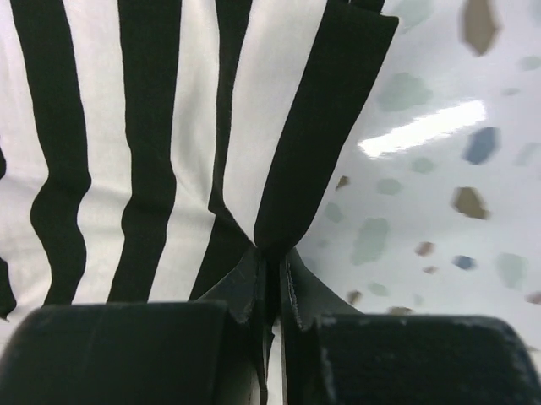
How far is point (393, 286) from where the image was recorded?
0.17 m

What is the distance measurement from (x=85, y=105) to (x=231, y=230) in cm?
8.4

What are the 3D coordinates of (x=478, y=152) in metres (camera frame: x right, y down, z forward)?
(0.084, -0.023, 0.137)

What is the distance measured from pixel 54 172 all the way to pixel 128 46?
0.07 m

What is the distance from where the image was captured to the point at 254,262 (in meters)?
0.11

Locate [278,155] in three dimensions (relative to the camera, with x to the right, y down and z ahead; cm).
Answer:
(0.0, -2.1, 13.1)

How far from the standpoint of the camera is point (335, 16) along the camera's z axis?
0.383 ft

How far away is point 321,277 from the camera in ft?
0.56

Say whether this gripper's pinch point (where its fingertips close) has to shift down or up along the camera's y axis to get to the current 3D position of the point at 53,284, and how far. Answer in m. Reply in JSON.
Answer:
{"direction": "down", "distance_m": 0.025}

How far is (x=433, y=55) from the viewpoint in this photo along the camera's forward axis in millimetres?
125

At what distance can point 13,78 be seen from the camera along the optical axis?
142mm

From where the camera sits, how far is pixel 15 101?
146 mm

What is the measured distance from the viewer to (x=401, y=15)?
0.396 feet

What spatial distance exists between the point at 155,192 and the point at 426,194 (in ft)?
0.40

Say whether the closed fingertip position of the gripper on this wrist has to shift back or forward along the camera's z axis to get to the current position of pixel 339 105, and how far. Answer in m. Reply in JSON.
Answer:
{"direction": "back", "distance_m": 0.021}

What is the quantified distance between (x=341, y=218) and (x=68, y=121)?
0.429 ft

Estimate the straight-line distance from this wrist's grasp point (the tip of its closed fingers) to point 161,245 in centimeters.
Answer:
5.6

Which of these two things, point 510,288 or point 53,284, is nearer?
point 510,288

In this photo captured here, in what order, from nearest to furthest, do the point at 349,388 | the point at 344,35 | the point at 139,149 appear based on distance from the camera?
the point at 349,388, the point at 344,35, the point at 139,149

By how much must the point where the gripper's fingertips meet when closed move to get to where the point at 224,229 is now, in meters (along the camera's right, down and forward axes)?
(-0.023, -0.008, 0.006)

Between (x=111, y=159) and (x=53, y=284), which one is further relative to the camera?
(x=53, y=284)

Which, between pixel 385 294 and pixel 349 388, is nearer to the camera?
pixel 349 388

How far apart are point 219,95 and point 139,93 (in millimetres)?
34

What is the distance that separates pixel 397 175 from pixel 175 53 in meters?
0.10

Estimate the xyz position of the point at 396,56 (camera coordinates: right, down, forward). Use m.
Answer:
(0.046, -0.058, 0.126)

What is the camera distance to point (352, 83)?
0.415ft

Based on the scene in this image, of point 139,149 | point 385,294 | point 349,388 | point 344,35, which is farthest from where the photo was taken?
point 385,294
